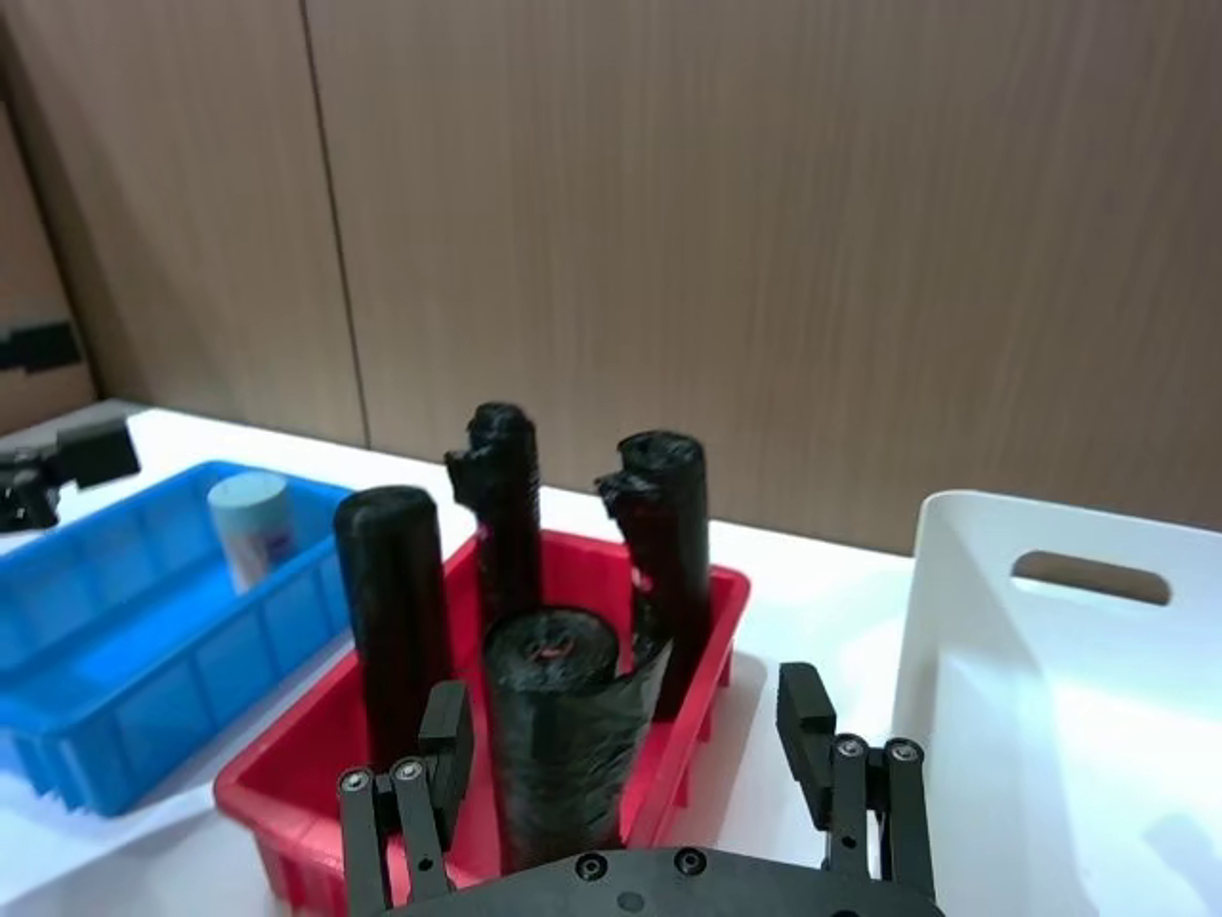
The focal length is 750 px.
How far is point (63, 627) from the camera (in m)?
0.48
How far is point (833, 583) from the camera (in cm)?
55.9
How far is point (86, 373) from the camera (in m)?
0.85
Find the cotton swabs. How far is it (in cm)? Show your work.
Location: (252, 530)
Endpoints: (221, 539), (291, 516)
Apparent span = √((291 - 221)² + (539 - 516)²) = 74 px
Real span ≈ 4.6 cm
Depth = focal length × real span / apparent span = 750 × 4.6 / 74 = 46.6 cm
